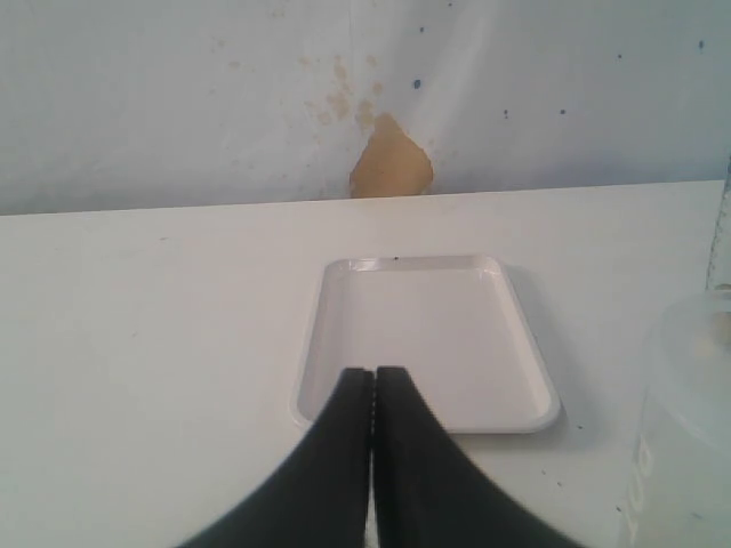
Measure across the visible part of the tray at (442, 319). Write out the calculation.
Actual size ≈ 17.3 cm
Edges: (307, 344), (535, 344)
Size in the image = 535 − 307 = 228 px
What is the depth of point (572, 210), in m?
0.65
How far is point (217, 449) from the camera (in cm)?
36.3
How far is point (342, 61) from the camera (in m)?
0.68
